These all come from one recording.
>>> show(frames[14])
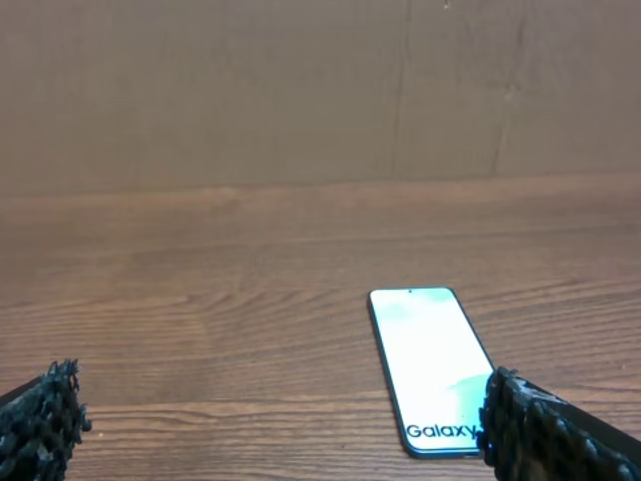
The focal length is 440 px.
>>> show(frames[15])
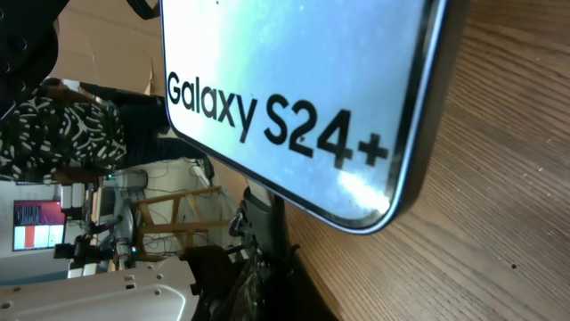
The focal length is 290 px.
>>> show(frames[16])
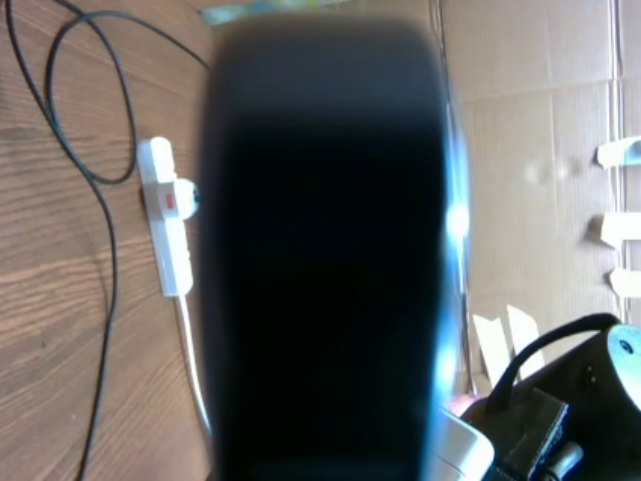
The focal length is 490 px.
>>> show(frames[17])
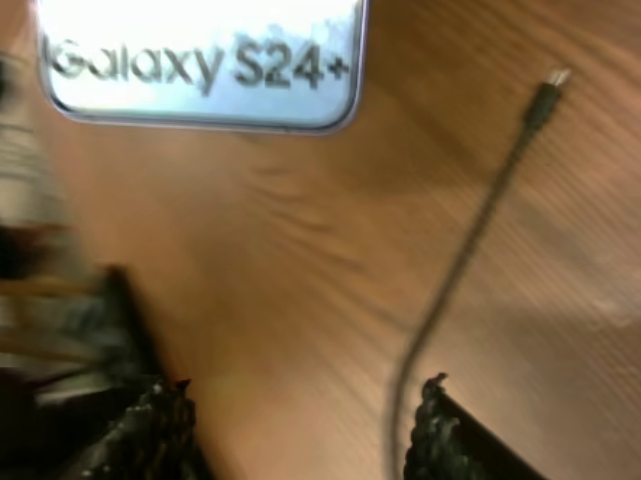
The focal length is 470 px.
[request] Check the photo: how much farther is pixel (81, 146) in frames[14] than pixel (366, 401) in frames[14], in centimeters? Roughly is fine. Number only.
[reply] 26
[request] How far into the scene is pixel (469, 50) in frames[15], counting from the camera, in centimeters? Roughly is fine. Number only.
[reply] 27
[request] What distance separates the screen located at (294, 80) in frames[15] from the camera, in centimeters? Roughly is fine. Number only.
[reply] 5
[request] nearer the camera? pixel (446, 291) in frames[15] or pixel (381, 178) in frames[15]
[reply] pixel (381, 178) in frames[15]
